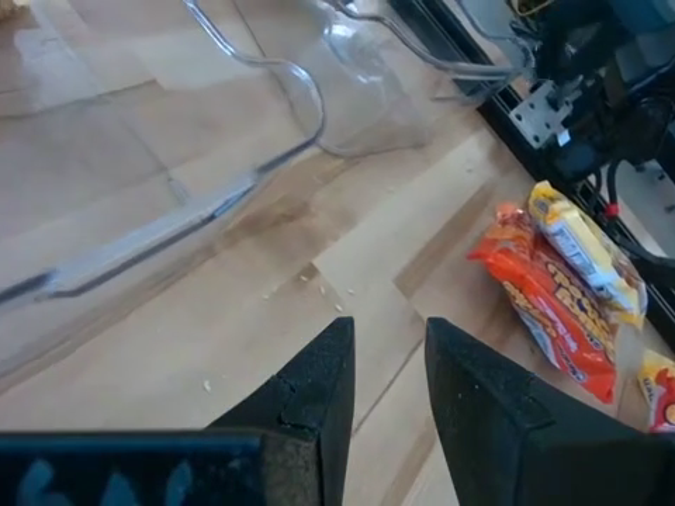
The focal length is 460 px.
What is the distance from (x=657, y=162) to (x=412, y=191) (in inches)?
25.03

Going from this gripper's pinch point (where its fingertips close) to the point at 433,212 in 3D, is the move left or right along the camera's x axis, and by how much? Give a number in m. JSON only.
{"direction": "right", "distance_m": 0.066}

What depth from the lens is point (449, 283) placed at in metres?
0.342

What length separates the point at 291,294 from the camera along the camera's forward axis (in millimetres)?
263

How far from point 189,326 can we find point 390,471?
0.433ft

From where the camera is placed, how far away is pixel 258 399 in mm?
67

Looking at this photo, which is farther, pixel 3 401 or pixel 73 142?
pixel 73 142

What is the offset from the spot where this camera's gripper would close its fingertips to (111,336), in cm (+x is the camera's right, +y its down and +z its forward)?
(-11.3, 1.7, 9.4)

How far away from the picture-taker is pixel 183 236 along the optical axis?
24.4 cm

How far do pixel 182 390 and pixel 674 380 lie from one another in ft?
1.284

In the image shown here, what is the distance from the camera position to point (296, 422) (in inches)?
2.36

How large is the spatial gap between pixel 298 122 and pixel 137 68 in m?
0.110

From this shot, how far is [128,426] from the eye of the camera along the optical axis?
7.49 inches

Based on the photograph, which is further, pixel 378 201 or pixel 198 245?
pixel 378 201

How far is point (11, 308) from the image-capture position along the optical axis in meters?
0.188

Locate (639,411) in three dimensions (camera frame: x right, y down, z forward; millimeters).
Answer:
(274, 144, 401)

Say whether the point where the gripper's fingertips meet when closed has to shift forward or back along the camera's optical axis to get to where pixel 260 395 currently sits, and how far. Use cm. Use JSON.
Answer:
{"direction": "back", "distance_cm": 4.1}

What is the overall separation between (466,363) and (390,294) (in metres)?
0.226

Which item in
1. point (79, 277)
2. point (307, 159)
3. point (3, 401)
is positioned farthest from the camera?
point (307, 159)

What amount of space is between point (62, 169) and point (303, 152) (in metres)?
0.150

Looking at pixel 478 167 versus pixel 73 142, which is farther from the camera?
pixel 478 167

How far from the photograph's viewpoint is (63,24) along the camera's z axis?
264 mm

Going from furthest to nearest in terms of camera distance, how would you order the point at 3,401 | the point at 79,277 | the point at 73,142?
the point at 73,142
the point at 79,277
the point at 3,401

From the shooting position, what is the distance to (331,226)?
0.304 meters

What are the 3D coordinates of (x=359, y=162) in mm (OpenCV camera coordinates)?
(17, -69, 350)

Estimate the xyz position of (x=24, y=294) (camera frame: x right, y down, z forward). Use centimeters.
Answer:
(-13.1, 1.7, 19.2)

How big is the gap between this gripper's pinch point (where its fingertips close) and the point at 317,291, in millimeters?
166
